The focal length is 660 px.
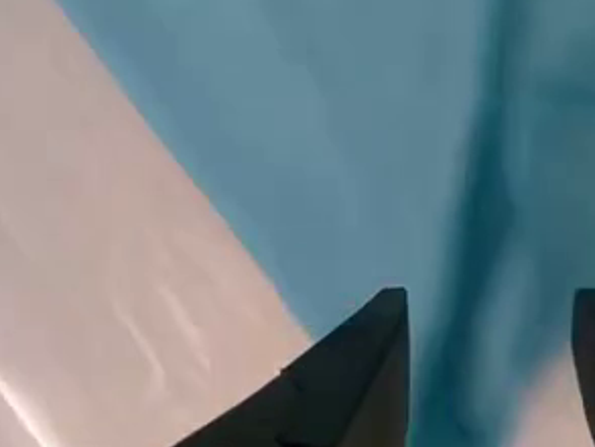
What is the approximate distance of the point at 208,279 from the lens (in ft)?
0.75

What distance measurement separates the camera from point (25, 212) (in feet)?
0.89

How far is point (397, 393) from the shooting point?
0.275 feet

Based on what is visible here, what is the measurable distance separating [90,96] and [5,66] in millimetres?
44

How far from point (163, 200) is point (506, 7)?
0.13 m

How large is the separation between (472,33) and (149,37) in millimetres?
112

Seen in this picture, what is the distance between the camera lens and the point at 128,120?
0.783 ft

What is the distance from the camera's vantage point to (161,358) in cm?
24.4

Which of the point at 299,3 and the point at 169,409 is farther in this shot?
the point at 169,409

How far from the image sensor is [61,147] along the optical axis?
0.26 meters

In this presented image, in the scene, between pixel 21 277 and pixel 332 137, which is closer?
pixel 332 137

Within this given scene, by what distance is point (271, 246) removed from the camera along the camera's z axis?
21.3 cm

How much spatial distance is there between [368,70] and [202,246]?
0.271 ft

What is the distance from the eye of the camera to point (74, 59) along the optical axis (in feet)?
0.82

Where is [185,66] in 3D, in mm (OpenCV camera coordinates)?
(-35, -51, 223)

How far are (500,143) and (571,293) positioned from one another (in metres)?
0.04

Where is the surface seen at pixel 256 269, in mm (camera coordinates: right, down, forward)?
(-12, 14, 217)

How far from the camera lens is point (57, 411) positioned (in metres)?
0.28

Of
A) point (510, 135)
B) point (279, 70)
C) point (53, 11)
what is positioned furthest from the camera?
point (53, 11)

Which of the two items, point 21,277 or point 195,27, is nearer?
point 195,27

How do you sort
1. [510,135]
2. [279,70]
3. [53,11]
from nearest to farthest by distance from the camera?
[510,135] < [279,70] < [53,11]

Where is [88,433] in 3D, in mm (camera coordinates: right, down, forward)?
(-75, 78, 268)

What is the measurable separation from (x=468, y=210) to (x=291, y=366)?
0.11m
